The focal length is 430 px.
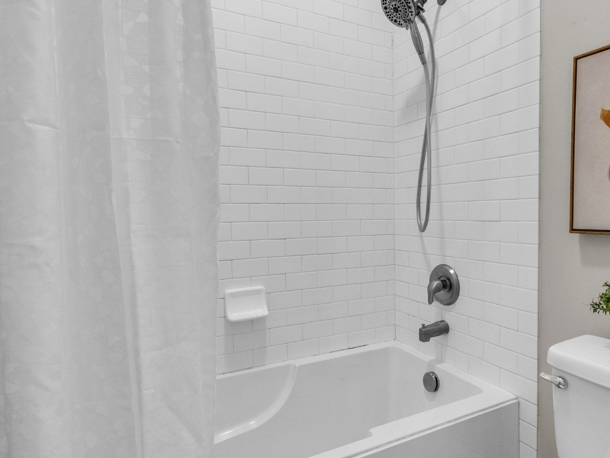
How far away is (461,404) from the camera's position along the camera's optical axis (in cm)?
143

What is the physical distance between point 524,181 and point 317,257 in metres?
0.95

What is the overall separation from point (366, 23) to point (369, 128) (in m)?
0.51

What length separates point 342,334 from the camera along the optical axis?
204cm

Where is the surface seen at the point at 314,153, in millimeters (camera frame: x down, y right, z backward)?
(-344, 50, -1954)

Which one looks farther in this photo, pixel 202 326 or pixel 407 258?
pixel 407 258

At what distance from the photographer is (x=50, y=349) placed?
0.46 meters

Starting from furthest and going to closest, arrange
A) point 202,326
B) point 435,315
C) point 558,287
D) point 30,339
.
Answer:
1. point 435,315
2. point 558,287
3. point 202,326
4. point 30,339

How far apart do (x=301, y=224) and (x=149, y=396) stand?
146 cm

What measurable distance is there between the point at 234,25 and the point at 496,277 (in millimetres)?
1452

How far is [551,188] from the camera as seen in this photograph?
4.32 ft

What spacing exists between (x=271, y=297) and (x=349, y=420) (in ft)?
2.13

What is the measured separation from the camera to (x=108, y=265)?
50 cm

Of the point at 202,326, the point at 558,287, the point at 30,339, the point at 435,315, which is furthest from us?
the point at 435,315

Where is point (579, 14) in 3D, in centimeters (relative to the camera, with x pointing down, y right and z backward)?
(-65, 83, -120)

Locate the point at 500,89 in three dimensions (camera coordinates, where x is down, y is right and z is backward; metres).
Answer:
(-0.51, 0.72, -1.49)

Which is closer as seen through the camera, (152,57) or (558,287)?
(152,57)

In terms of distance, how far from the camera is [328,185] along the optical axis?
1.99 m

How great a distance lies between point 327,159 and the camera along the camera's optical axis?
77.9 inches

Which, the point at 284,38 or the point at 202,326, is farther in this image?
the point at 284,38

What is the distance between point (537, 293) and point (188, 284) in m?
1.26

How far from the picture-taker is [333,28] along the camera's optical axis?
197 cm

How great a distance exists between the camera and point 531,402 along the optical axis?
1.42 meters
